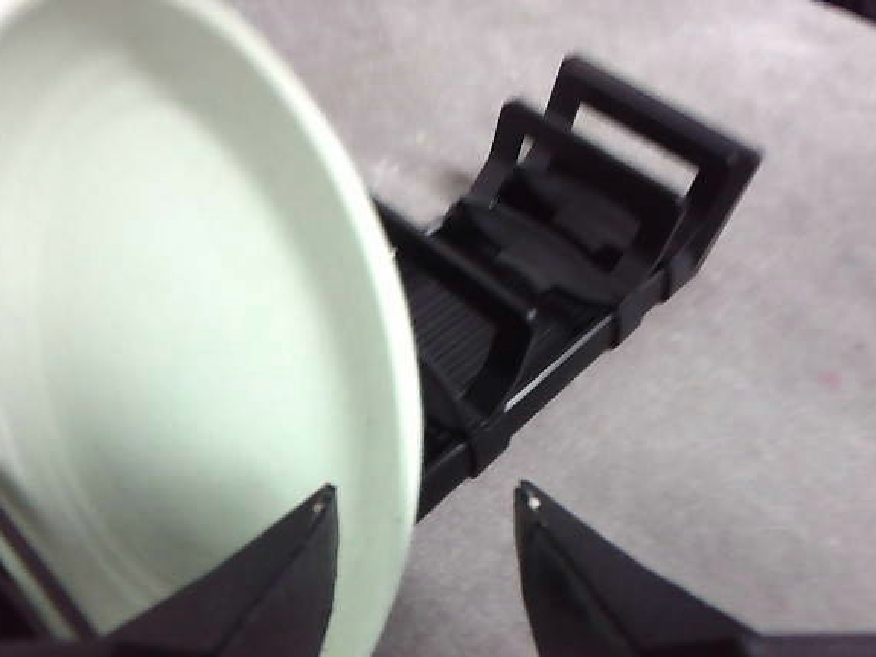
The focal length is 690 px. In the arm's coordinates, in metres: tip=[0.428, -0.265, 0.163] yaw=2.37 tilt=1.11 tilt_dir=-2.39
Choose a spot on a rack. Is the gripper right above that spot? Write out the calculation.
Rack: at (569, 259)
Spot straight below the gripper: (424, 525)
Offset right in the image ≈ 0.084 m
Offset up in the image ≈ 0.215 m
Image right, in the arm's axes = (cos(yaw), sin(yaw)) = (cos(2.37), sin(2.37)) = (-0.717, 0.697)
Image up, in the arm's axes = (-sin(yaw), cos(yaw)) = (-0.697, -0.717)
Move = offset right × image right + offset up × image up = 0.084 × (-0.717, 0.697) + 0.215 × (-0.697, -0.717) = (-0.210, -0.096) m
New position = tip + move = (0.428, -0.265) + (-0.210, -0.096) = (0.218, -0.361) m
Distance to move = √((-0.210)² + (-0.096)²) = 0.231 m
Lined up (within 0.02 m)? 0.231 ≥ 0.02, so no
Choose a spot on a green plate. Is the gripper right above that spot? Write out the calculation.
Green plate: at (159, 305)
Spot straight below the gripper: (424, 525)
Offset right in the image ≈ -0.076 m
Offset up in the image ≈ 0.080 m
Image right, in the arm's axes = (cos(yaw), sin(yaw)) = (cos(2.37), sin(2.37)) = (-0.717, 0.697)
Image up, in the arm's axes = (-sin(yaw), cos(yaw)) = (-0.697, -0.717)
Move = offset right × image right + offset up × image up = -0.076 × (-0.717, 0.697) + 0.080 × (-0.697, -0.717) = (-0.001, -0.110) m
New position = tip + move = (0.428, -0.265) + (-0.001, -0.110) = (0.427, -0.375) m
Distance to move = √((-0.001)² + (-0.110)²) = 0.110 m
Lined up (within 0.02 m)? 0.110 ≥ 0.02, so no
